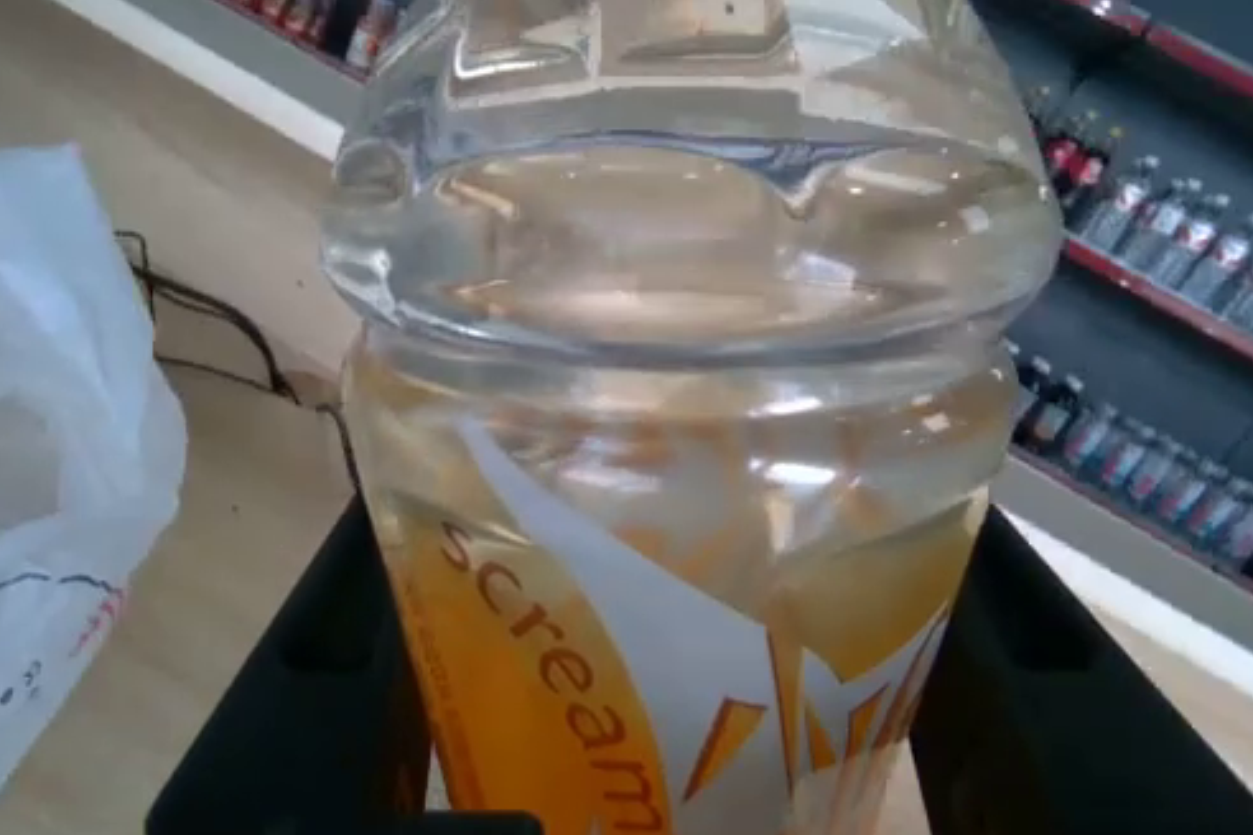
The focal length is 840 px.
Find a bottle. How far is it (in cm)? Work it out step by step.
Location: (1106, 215)
Edges: (1088, 243), (1146, 156)
Apparent size = sqrt((1146 - 1088)^2 + (243 - 156)^2) = 105 px
Physical size ≈ 17.6 cm
Depth = focal length * physical size / apparent size = 840 * 17.6 / 105 = 140.8 cm
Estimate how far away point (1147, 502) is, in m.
1.57
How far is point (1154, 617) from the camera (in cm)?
35.5
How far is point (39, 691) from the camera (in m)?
0.23
